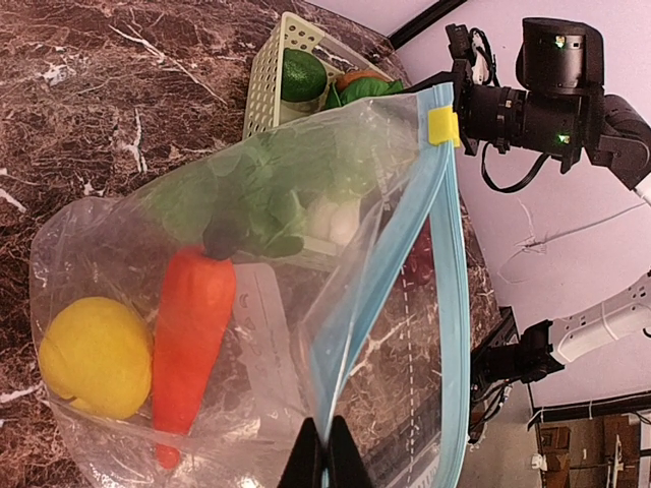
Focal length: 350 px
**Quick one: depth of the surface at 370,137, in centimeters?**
around 13.0 cm

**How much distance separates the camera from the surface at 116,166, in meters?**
around 0.263 m

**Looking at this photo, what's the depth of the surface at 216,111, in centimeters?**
around 34.9 cm

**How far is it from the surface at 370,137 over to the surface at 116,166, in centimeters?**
around 23.7 cm

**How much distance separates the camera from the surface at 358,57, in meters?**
around 0.416 m

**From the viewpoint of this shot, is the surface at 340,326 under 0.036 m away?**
no

